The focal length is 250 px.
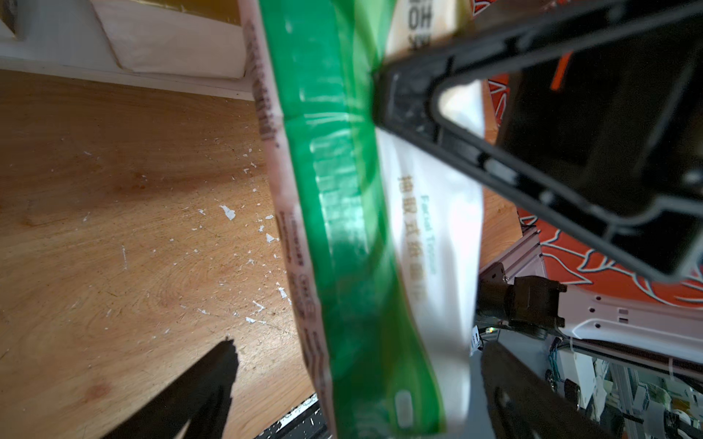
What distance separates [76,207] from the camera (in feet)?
0.690

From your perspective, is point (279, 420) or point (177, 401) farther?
point (279, 420)

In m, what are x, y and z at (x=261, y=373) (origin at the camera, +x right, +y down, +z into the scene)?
(-0.105, 0.169, 0.275)

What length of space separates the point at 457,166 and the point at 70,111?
0.321 meters

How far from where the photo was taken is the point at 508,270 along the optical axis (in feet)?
1.885

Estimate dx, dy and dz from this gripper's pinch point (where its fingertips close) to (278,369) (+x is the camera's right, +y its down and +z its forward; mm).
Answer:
(-90, 120, 189)

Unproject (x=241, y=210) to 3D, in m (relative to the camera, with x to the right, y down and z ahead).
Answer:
(-0.129, -0.002, 0.280)

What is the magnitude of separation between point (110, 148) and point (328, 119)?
0.273 meters

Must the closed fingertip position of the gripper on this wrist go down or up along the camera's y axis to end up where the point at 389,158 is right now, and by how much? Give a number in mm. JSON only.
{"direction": "up", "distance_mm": 65}

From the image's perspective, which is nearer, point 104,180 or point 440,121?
point 440,121

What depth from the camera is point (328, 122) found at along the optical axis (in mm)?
66

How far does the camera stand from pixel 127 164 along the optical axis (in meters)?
0.231

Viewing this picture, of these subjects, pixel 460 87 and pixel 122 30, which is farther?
pixel 122 30

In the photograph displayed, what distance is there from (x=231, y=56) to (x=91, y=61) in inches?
3.74

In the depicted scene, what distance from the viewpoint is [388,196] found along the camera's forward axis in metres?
0.074

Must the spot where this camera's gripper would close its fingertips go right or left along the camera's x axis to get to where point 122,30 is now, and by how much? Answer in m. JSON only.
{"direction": "left", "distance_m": 0.141}

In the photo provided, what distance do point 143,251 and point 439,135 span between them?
11.08 inches

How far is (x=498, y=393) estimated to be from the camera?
8.2 centimetres

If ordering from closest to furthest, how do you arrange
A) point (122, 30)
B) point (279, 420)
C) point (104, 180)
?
point (122, 30)
point (104, 180)
point (279, 420)

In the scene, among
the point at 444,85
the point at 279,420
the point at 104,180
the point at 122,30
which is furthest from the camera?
the point at 279,420

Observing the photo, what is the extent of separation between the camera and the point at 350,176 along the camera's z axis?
0.231 ft

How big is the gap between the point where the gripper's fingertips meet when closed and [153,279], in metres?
0.236

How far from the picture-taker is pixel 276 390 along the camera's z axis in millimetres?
281

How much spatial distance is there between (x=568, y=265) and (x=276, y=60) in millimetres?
833

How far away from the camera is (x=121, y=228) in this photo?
0.224m

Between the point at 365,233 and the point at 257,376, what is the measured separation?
0.923ft

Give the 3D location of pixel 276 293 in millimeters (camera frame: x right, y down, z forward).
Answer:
(-93, 90, 292)
